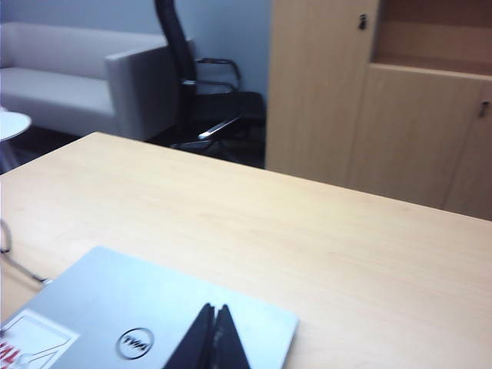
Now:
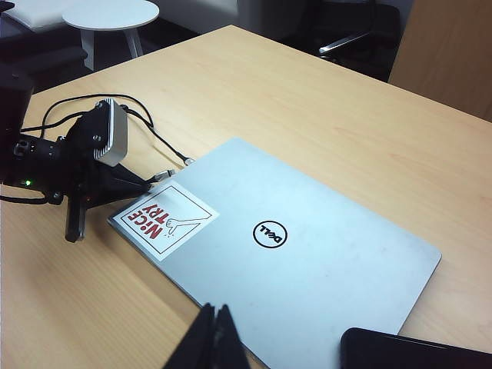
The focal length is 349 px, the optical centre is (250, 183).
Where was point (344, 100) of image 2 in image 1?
[208, 187]
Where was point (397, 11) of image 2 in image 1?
[259, 96]
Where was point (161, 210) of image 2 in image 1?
[11, 347]
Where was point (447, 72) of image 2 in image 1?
[309, 140]
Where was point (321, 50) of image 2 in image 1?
[201, 136]
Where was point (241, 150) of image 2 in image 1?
[104, 258]
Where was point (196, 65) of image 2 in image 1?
[58, 177]
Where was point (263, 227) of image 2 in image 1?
[127, 338]
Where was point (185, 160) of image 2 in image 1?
[43, 281]
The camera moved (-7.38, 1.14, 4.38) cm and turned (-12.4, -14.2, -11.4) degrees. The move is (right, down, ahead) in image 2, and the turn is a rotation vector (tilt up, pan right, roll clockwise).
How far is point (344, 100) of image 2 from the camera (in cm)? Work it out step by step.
Same point in image 1: (208, 187)
Lens distortion: small
Corrected for the turn = (208, 187) rotated by (12.4, 14.2, 11.4) degrees = (302, 111)
Disparity in x = 302 - 344 = -42 px
Pixels from centre = 302 - 250 = 52 px
Depth = (focal length * move right - pixels from centre * move ahead) / disparity = (349 * (-7.38) - 52 * 4.38) / (-42) = (-2575.62 - 227.76) / (-42) = -2803.38 / (-42) = 66.7 cm
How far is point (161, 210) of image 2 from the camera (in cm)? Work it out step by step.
Same point in image 1: (11, 347)
Lens distortion: small
Corrected for the turn = (11, 347) rotated by (12.4, 14.2, 11.4) degrees = (115, 215)
Disparity in x = 115 - 161 = -46 px
Pixels from centre = 115 - 250 = -135 px
Depth = (focal length * move right - pixels from centre * move ahead) / disparity = (349 * (-7.38) - (-135) * 4.38) / (-46) = (-2575.62 - (-591.3)) / (-46) = -1984.32 / (-46) = 43.1 cm
